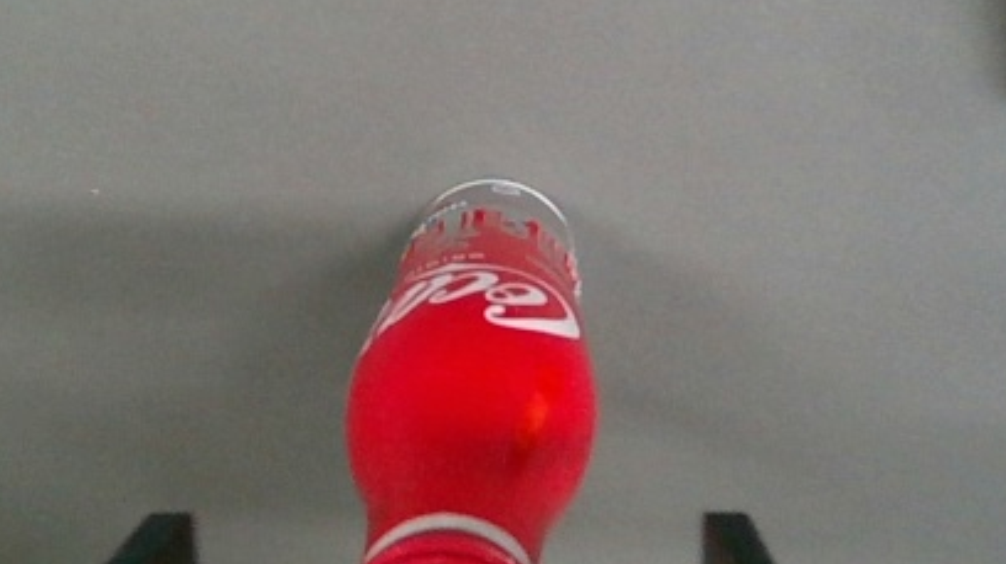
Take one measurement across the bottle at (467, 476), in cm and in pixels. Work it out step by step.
True span ≈ 4.0 cm
Edges: (353, 472), (577, 480)
Apparent span = sqrt((577 - 353)^2 + (480 - 472)^2) = 224 px
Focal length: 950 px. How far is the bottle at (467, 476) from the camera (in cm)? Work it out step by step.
Depth = focal length * true span / apparent span = 950 * 4.0 / 224 = 17.0 cm
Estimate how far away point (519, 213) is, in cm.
26.7
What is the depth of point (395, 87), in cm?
28.5
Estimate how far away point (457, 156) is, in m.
0.29
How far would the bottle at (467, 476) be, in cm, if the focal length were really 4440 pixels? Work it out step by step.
Depth = focal length * true span / apparent span = 4440 * 4.0 / 224 = 79.3 cm
